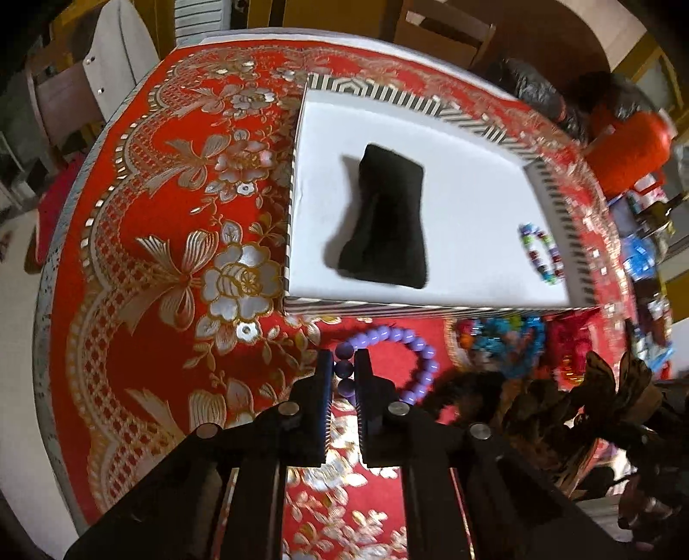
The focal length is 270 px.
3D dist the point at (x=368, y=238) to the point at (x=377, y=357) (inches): 2.9
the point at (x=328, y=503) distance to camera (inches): 4.8
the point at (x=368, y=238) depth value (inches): 6.1
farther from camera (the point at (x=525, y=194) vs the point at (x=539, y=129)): point at (x=539, y=129)
